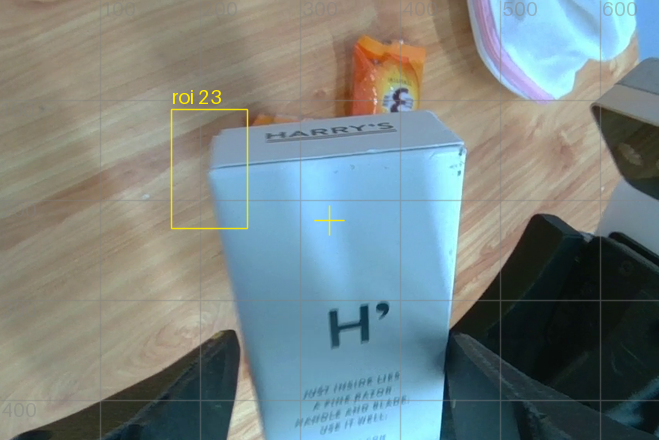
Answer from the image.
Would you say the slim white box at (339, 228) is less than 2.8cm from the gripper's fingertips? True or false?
false
